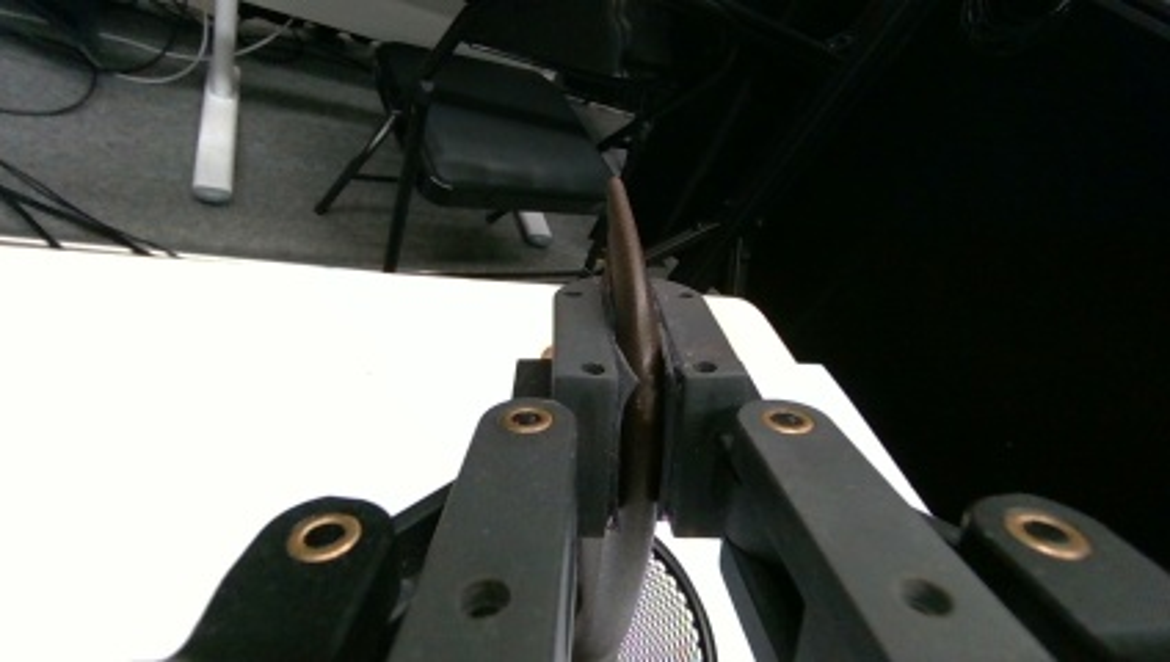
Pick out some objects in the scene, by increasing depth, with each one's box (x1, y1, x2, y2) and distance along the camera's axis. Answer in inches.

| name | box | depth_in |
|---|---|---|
| black folding chair | [315, 0, 665, 270] | 39.7 |
| black curtain | [748, 0, 1170, 568] | 40.5 |

